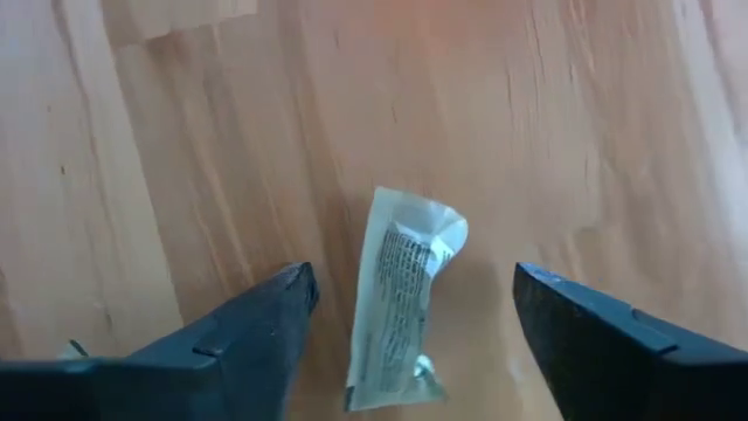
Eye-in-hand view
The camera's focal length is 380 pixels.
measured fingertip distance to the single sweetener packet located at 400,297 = 0.021 m
